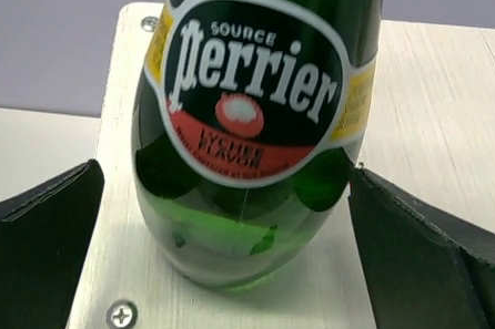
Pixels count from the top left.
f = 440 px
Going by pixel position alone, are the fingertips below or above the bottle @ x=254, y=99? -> In the shot, the fingertips are below the bottle @ x=254, y=99.
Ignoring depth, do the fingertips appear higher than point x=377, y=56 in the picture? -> No.
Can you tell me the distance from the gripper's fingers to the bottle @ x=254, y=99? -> Estimated at 0.069 meters.
